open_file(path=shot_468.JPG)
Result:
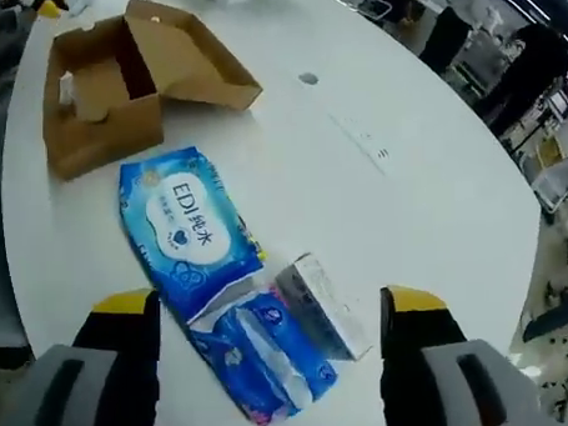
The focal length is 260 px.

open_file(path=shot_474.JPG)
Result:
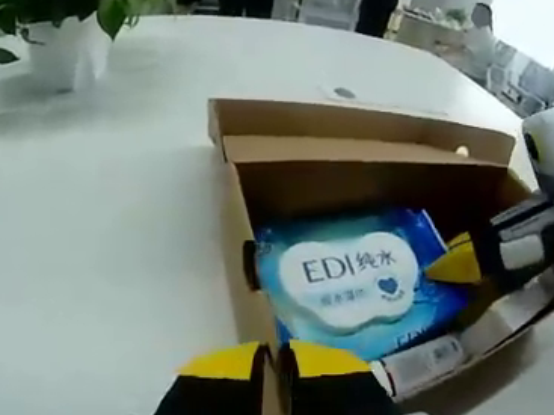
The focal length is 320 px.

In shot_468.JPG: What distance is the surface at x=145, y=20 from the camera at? 36.1 centimeters.
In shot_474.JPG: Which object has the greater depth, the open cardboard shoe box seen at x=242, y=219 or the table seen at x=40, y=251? The table.
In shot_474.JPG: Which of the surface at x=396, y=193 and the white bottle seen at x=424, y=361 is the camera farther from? The surface at x=396, y=193.
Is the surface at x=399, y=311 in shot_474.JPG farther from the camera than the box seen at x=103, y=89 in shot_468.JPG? No.
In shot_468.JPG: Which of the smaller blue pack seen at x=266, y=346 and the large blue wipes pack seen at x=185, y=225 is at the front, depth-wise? The smaller blue pack.
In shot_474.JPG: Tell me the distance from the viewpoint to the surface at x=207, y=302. 22.1 centimeters.
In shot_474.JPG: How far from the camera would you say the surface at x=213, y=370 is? 8.7 centimeters.
